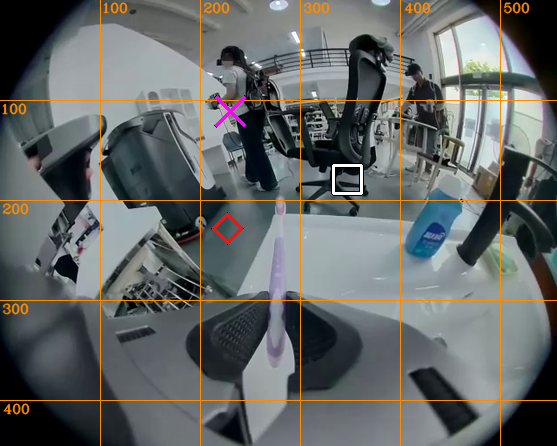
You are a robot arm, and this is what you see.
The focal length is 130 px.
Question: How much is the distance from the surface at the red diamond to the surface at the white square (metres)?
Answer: approximately 1.41 meters

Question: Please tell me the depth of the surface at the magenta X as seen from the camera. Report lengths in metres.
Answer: approximately 2.89 meters

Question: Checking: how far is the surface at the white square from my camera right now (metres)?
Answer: approximately 1.40 meters

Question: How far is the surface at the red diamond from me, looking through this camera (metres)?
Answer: approximately 1.06 meters

